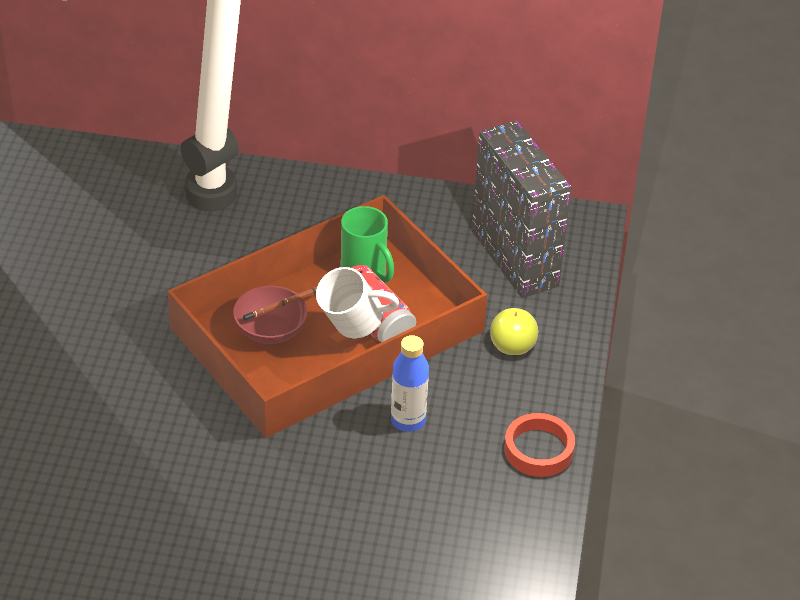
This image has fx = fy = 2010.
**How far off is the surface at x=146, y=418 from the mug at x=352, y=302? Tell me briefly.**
I get 0.34 metres.

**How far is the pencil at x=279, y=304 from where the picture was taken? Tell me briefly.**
Looks like 2.92 metres.

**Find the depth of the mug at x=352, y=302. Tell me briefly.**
Around 2.91 metres.

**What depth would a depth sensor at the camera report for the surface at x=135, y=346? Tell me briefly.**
I'd estimate 2.91 metres.

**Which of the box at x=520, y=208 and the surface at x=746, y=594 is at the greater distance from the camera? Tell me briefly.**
My answer is the surface at x=746, y=594.

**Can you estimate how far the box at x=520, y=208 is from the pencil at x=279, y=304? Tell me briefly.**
About 0.38 metres.

